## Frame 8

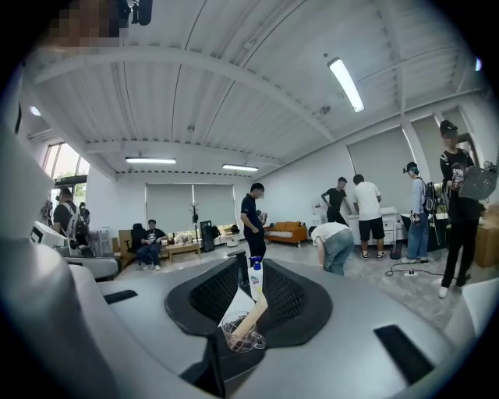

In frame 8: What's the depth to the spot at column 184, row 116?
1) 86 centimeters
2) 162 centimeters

2) 162 centimeters

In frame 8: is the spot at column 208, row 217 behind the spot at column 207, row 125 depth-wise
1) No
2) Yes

2) Yes

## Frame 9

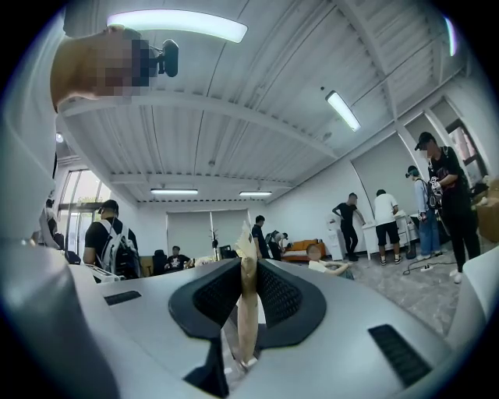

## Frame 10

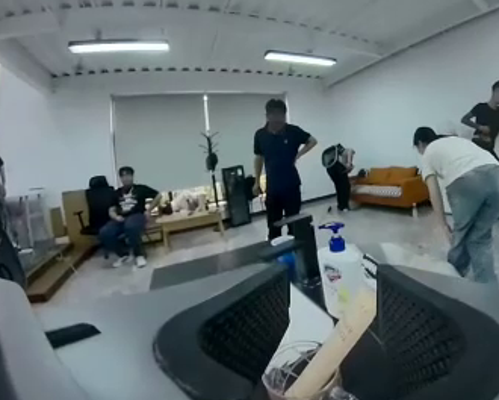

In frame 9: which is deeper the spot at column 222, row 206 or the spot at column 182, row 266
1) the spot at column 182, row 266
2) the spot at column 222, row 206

2) the spot at column 222, row 206

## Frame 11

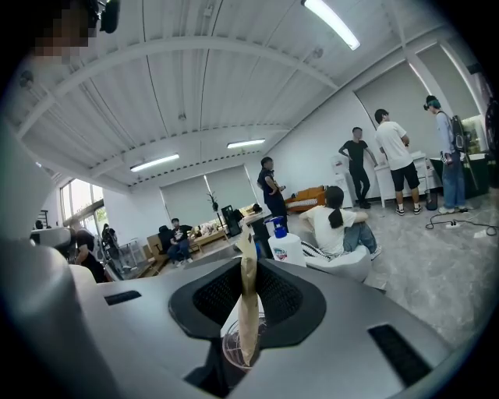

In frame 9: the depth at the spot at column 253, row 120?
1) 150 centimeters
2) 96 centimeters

1) 150 centimeters

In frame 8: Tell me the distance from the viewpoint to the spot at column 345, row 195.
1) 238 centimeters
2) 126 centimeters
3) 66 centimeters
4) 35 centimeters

1) 238 centimeters

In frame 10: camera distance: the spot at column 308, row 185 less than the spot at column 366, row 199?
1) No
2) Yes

1) No

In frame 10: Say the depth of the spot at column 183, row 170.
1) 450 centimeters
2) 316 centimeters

1) 450 centimeters

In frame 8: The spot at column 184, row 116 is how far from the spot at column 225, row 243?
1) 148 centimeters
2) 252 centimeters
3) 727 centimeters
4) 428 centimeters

4) 428 centimeters

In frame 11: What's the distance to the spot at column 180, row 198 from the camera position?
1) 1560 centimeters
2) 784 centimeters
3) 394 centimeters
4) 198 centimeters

3) 394 centimeters

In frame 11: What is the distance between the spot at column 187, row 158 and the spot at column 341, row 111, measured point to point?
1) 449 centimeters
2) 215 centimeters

1) 449 centimeters

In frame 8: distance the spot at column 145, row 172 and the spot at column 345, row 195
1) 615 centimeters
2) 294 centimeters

1) 615 centimeters

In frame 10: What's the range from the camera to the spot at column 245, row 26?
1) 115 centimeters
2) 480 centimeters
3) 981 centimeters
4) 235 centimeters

4) 235 centimeters

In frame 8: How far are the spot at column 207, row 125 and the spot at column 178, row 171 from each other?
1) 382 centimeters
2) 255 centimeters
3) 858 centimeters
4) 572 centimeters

2) 255 centimeters

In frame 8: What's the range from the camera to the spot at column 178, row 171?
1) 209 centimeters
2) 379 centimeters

2) 379 centimeters

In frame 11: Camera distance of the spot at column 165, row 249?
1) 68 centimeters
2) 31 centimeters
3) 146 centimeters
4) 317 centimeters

4) 317 centimeters

